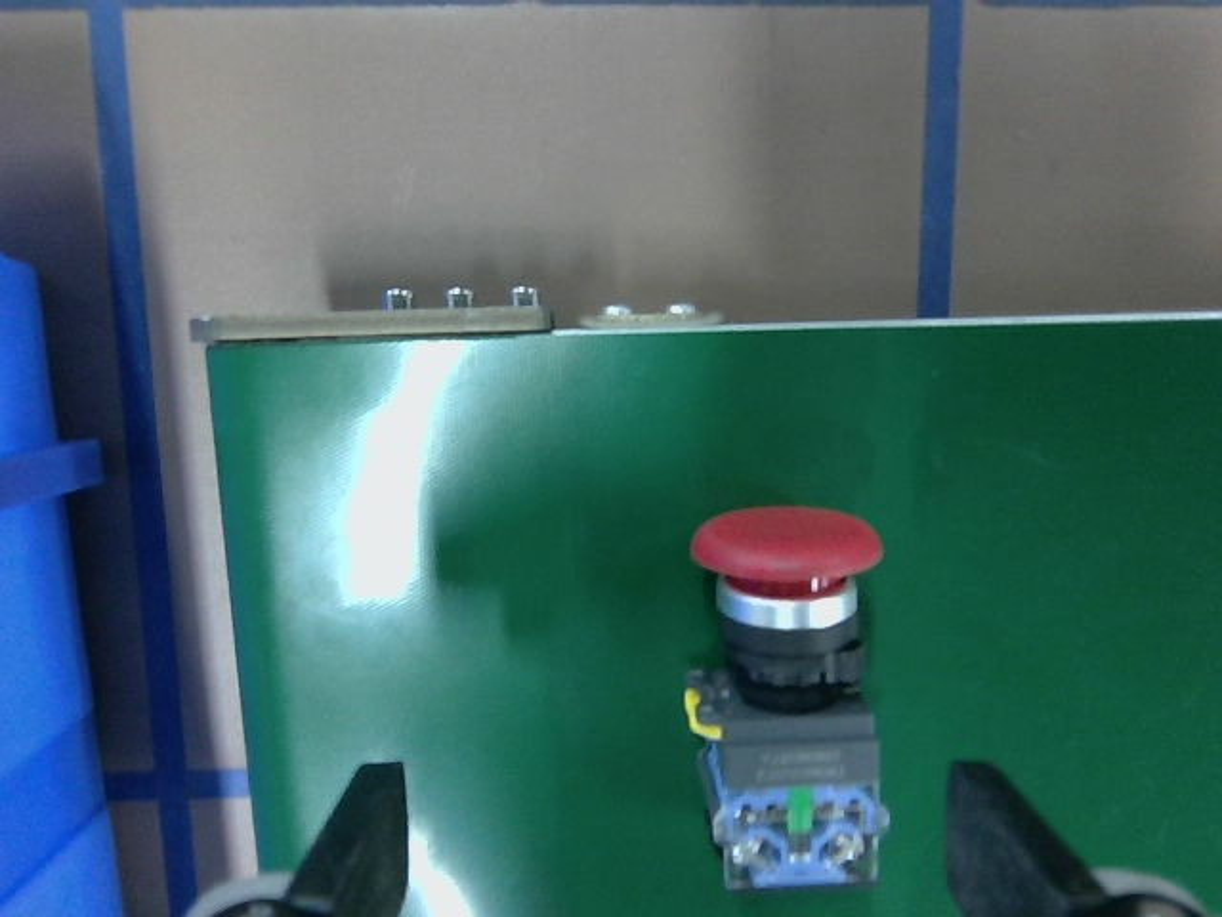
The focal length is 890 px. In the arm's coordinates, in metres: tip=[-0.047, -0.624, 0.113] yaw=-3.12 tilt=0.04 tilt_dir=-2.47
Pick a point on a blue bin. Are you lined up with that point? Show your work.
Blue bin: pixel (58, 849)
Going straight down, the gripper lands at: (662, 680)
Error right in the picture ~ -0.173 m
Error up in the picture ~ -0.059 m
Picture right, in the arm's axes = (cos(yaw), sin(yaw)) = (cos(-3.12), sin(-3.12)) = (-1.000, -0.022)
Picture up, in the arm's axes = (-sin(yaw), cos(yaw)) = (0.022, -1.000)
Move = error right * picture right + error up * picture up = -0.173 * (-1.000, -0.022) + (-0.059) * (0.022, -1.000) = (0.172, 0.063) m
Target = tip + move = (-0.047, -0.624) + (0.172, 0.063) = (0.125, -0.561) m
Length of the move = sqrt(0.172**2 + 0.063**2) = 0.183 m
Lined up (within 0.02 m)? 0.183 >= 0.02, so no
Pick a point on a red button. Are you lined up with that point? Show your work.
Red button: pixel (795, 553)
Going straight down, the gripper lands at: (662, 680)
Error right in the picture ~ 0.028 m
Error up in the picture ~ 0.034 m
Picture right, in the arm's axes = (cos(yaw), sin(yaw)) = (cos(-3.12), sin(-3.12)) = (-1.000, -0.022)
Picture up, in the arm's axes = (-sin(yaw), cos(yaw)) = (0.022, -1.000)
Move = error right * picture right + error up * picture up = 0.028 * (-1.000, -0.022) + 0.034 * (0.022, -1.000) = (-0.027, -0.035) m
Target = tip + move = (-0.047, -0.624) + (-0.027, -0.035) = (-0.074, -0.659) m
Length of the move = sqrt((-0.027)**2 + (-0.035)**2) = 0.044 m
Lined up (within 0.02 m)? 0.044 >= 0.02, so no
